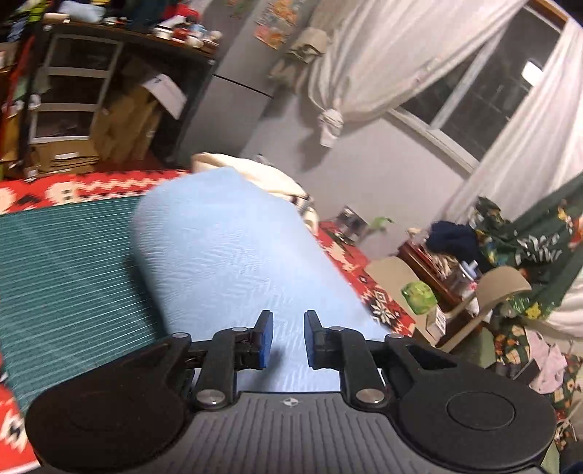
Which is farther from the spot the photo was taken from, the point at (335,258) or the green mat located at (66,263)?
point at (335,258)
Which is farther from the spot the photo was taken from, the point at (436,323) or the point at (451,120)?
point at (451,120)
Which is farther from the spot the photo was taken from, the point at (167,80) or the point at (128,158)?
point at (128,158)
